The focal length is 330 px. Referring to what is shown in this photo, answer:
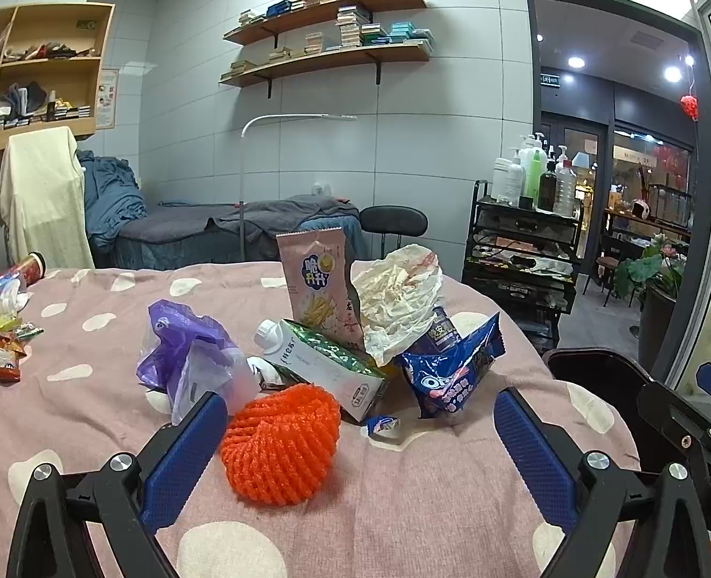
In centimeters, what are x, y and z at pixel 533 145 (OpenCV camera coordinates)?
(63.1, -51.7, 98.2)

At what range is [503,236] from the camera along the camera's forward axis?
900mm

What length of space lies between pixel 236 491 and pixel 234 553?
42mm

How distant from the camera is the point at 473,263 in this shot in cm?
84.5

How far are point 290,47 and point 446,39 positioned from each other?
0.88 metres

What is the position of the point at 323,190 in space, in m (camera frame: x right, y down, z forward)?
(-0.169, -0.516, 1.672)

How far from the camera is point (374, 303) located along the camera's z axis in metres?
0.33

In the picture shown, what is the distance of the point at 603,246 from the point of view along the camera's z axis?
10.218 feet

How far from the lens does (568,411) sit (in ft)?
0.75

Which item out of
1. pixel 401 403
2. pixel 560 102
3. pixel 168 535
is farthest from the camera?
pixel 560 102

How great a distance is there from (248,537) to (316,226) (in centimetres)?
108.8

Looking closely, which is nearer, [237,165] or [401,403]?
[401,403]

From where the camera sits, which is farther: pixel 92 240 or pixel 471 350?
pixel 92 240

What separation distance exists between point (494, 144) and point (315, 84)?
0.97 meters

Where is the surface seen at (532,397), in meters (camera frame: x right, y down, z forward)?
(0.153, 0.093, 0.247)

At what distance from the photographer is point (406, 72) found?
1.30 m

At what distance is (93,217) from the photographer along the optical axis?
1463mm

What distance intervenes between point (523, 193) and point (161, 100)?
272.1 cm

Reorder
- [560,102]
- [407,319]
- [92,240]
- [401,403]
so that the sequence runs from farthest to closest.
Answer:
[560,102] > [92,240] > [401,403] > [407,319]

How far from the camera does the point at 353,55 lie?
126.4 cm

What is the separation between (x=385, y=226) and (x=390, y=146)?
39.4 cm

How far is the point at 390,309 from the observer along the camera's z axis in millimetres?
304

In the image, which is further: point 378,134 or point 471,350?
point 378,134
